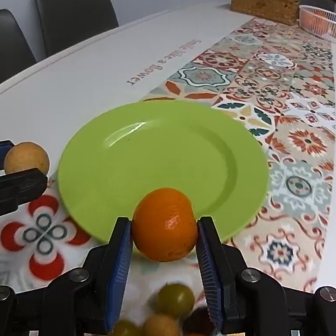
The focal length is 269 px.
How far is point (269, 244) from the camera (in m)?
0.219
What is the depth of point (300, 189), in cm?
26.6
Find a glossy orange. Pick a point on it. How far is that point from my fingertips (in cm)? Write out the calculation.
Where the fingertips would meet: at (166, 225), depth ≈ 12.9 cm
Glossy orange: at (165, 225), depth ≈ 10.5 cm
Forward = object depth - fingertip depth = 10.5 - 12.9 = -2.4 cm
Right of the fingertips ≈ 0.0 cm
Down from the fingertips ≈ -0.7 cm
Total distance = sqrt(forward^2 + right^2 + down^2) = sqrt((-2.4)^2 + 0.0^2 + (-0.7)^2) = 2.5 cm
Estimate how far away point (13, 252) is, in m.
0.207
